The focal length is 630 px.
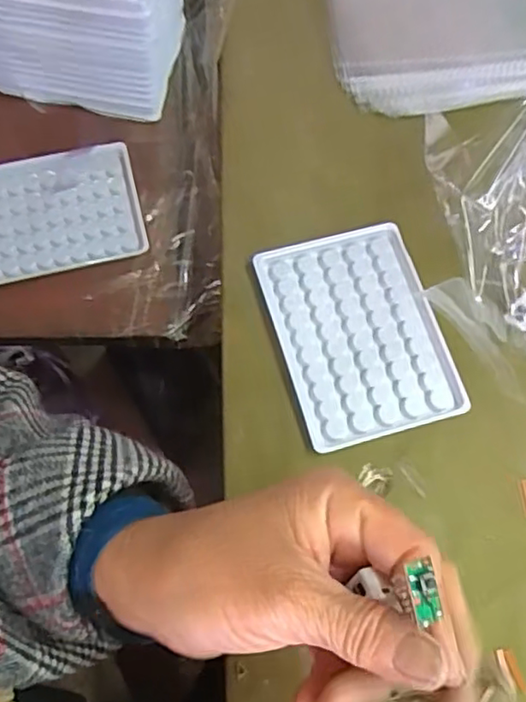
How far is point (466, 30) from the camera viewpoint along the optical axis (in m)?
0.451

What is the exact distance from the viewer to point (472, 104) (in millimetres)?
444

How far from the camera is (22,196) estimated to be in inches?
18.03

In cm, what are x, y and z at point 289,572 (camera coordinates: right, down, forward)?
(0.9, 7.5, 20.3)

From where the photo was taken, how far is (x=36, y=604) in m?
0.252

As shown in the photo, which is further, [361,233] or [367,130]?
[367,130]

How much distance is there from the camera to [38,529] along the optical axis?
0.245m

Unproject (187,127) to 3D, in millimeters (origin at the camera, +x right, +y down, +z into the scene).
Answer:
(-53, -159, 477)

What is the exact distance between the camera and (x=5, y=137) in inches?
20.51

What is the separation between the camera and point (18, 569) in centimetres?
24.9

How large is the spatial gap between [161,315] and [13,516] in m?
0.204

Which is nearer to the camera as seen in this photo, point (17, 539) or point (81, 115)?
point (17, 539)

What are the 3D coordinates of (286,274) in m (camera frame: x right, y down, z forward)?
(0.016, -0.045, 0.392)

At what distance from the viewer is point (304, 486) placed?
224mm

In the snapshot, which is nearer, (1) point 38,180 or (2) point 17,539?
(2) point 17,539

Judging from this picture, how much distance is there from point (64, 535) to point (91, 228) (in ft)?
0.861

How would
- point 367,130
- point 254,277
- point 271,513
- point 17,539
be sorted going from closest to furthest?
point 271,513 → point 17,539 → point 254,277 → point 367,130

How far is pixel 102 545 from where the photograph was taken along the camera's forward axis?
0.751 feet

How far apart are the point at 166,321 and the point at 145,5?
196 millimetres

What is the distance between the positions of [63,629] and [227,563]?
97mm

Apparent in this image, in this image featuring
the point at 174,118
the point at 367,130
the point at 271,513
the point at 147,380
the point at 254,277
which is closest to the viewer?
the point at 271,513

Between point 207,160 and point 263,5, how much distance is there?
11.7cm

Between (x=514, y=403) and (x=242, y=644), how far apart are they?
21.9 centimetres
